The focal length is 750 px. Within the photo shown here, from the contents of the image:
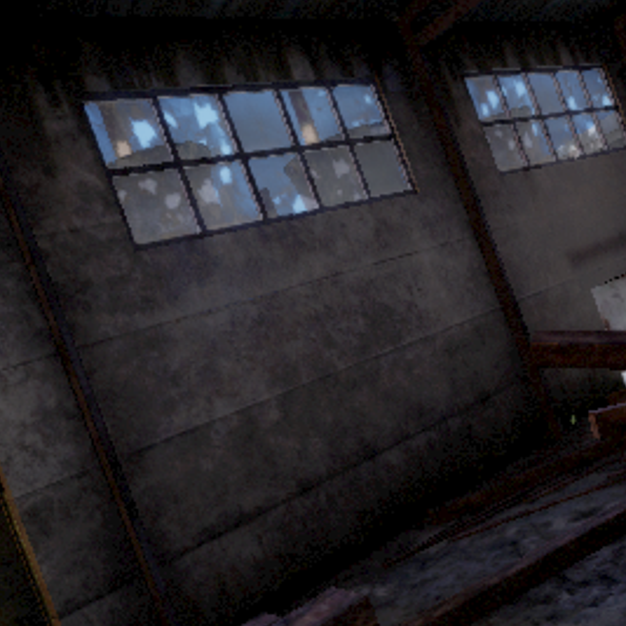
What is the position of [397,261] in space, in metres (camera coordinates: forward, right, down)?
(12.18, 1.31, -0.76)

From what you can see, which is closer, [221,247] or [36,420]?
[36,420]

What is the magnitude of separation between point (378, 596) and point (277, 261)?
4.74m

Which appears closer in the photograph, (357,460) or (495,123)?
(357,460)

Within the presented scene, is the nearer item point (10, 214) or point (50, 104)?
point (10, 214)

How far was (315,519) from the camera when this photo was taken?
979 centimetres

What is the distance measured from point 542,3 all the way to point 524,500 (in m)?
10.9

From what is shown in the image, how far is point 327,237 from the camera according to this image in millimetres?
11364

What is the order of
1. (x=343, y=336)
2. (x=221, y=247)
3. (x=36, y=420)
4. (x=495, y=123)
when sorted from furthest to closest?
(x=495, y=123) → (x=343, y=336) → (x=221, y=247) → (x=36, y=420)

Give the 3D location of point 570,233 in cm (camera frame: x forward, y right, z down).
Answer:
(1559, 514, -151)

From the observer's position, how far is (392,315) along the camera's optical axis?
11773mm

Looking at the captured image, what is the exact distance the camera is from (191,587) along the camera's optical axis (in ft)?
27.7

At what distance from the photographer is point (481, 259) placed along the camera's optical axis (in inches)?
534

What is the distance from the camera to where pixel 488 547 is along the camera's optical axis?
8706 millimetres

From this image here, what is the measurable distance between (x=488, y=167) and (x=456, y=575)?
28.1ft

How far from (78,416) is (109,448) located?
535 millimetres

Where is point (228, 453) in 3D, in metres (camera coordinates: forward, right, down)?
(9.27, -1.08, 1.81)

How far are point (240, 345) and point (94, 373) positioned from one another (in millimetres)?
2073

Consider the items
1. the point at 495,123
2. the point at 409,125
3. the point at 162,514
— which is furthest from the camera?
the point at 495,123

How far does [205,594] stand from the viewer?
8.52 metres

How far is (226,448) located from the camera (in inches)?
365

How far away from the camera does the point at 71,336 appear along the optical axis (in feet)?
26.9

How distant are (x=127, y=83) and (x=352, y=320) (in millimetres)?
4481
